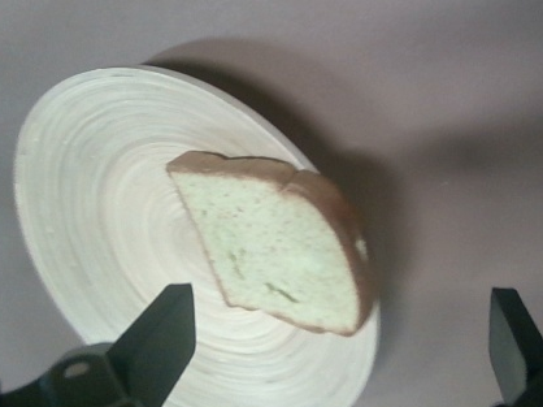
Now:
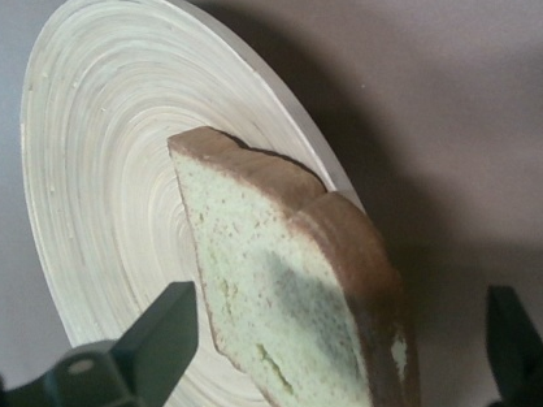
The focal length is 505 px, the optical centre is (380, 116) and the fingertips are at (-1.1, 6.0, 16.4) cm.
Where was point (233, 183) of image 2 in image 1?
[234, 181]
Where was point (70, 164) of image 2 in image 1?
[65, 206]
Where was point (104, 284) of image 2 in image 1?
[110, 294]
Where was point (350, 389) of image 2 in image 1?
[337, 275]
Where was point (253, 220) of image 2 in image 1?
[254, 199]
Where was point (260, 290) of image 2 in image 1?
[264, 244]
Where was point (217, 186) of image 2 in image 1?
[220, 186]
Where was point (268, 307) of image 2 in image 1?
[272, 252]
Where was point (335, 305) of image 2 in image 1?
[321, 229]
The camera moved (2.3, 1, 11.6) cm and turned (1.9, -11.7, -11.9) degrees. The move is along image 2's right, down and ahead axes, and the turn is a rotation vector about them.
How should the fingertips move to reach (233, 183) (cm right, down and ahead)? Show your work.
In image 1: (234, 181)
Lens distortion: small
Without the rotation = (234, 181) rotated by (-1.9, 11.7, 11.9) degrees = (328, 175)
Shift in x = 328 - 233 = 95 px
Pixels from centre = 328 - 380 = -52 px
Depth = (focal length * move right - pixels from centre * move ahead) / shift = (505 * 2.3 - (-52) * 11.6) / 95 = (1161.5 - (-603.2)) / 95 = 1764.7 / 95 = 18.6 cm
Right of the camera = (x - centre x) * depth / focal length = (233 - 380) * 18.6 / 505 = -5.4 cm
Down from the camera = (y - centre y) * depth / focal length = (183 - 116) * 18.6 / 505 = 2.5 cm
Offset = (right, down, depth) - fingertips = (-5.4, 2.5, 18.6) - (-1.1, 6.0, 16.4) = (-4.3, -3.5, 2.2) cm
Would closing now pinch that exact spot? no
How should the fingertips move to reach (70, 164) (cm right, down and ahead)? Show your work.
In image 1: (65, 206)
Lens distortion: small
Without the rotation = (65, 206) rotated by (-1.9, 11.7, 11.9) degrees = (180, 163)
Shift in x = 180 - 70 = 110 px
Pixels from centre = 180 - 380 = -200 px
Depth = (focal length * move right - pixels from centre * move ahead) / shift = (505 * 2.3 - (-200) * 11.6) / 110 = (1161.5 - (-2320)) / 110 = 3481.5 / 110 = 31.6 cm
Right of the camera ~ -19.6 cm
Down from the camera ~ 3.0 cm
Offset = (right, down, depth) - fingertips = (-19.6, 3.0, 31.6) - (-1.1, 6.0, 16.4) = (-18.5, -3.0, 15.2) cm
Would closing now pinch that exact spot? no
